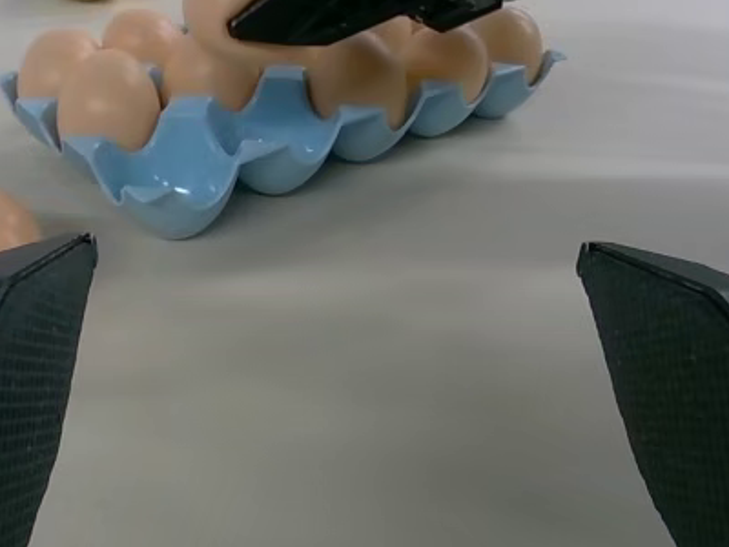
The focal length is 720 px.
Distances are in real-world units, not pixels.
As the crow flies, point x=644, y=263 to point x=261, y=254 is 7 in.
The vector from point x=565, y=132 to point x=693, y=276 has a length of 11 in.
The estimated depth of point x=478, y=90 from the camera is 12 in.
